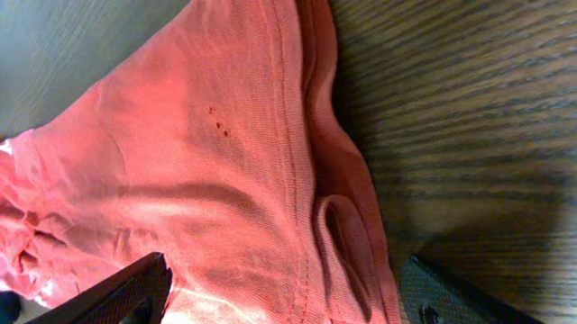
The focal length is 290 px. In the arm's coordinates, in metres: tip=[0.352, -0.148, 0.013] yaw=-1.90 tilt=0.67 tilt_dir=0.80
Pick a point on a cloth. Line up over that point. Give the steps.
Cloth: at (196, 166)
Going straight down, the gripper lands at: (311, 249)
Offset right in the image: about -0.073 m
Offset up in the image: about 0.023 m
Image right, in the arm's axes = (cos(yaw), sin(yaw)) = (cos(-1.90), sin(-1.90)) = (-0.323, -0.946)
Image up, in the arm's axes = (-sin(yaw), cos(yaw)) = (0.946, -0.323)
Move = offset right * image right + offset up * image up = -0.073 * (-0.323, -0.946) + 0.023 * (0.946, -0.323) = (0.045, 0.062) m
Goal = tip + move = (0.352, -0.148) + (0.045, 0.062) = (0.397, -0.086) m
Length of the move = sqrt(0.045^2 + 0.062^2) = 0.077 m
Lined up already (within 0.02 m)? 0.077 >= 0.02, so no
